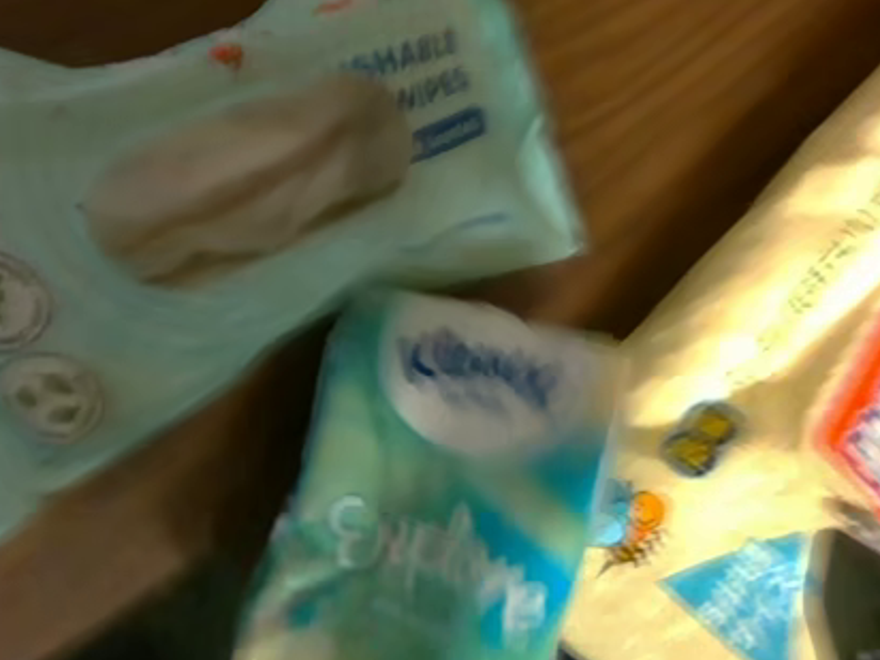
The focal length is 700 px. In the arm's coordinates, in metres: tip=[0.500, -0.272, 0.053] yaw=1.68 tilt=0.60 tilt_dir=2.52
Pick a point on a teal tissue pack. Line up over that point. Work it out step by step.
Teal tissue pack: at (110, 218)
Going straight down, the gripper lands at: (395, 512)
Gap right in the picture ≈ -0.050 m
Gap up in the picture ≈ 0.052 m
Picture right, in the arm's axes = (cos(yaw), sin(yaw)) = (cos(1.68), sin(1.68)) = (-0.109, 0.994)
Picture up, in the arm's axes = (-sin(yaw), cos(yaw)) = (-0.994, -0.109)
Move = gap right × picture right + gap up × picture up = -0.050 × (-0.109, 0.994) + 0.052 × (-0.994, -0.109) = (-0.046, -0.055) m
Goal = tip + move = (0.500, -0.272) + (-0.046, -0.055) = (0.454, -0.327) m
Length of the move = √((-0.046)² + (-0.055)²) = 0.072 m
Lined up already (within 0.02 m)? 0.072 ≥ 0.02, so no
